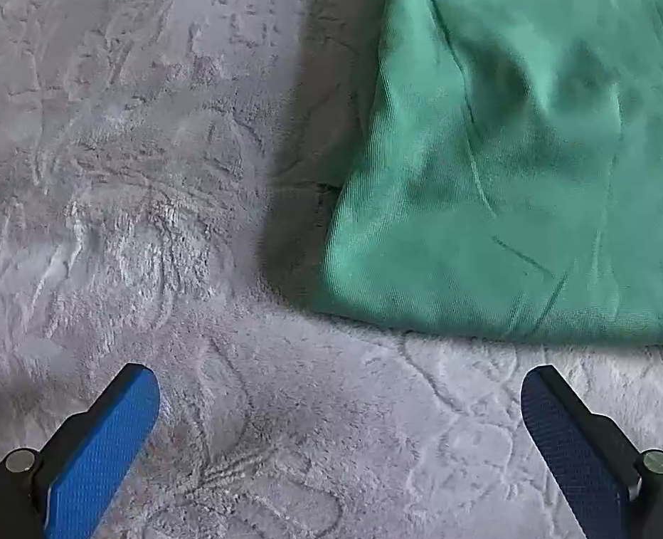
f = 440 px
the point at <332, 389> distance from lens: 15.2 centimeters
est. distance the point at <458, 65> to the point at <241, 273>: 11.7 centimeters
sensor-to-point at <105, 373> distance: 14.8 centimeters
the point at <332, 389> to the point at <270, 288> dist: 4.3 centimeters
depth reading for the point at <548, 500>: 14.1 centimeters
the point at <241, 273> z-depth: 16.3 centimeters
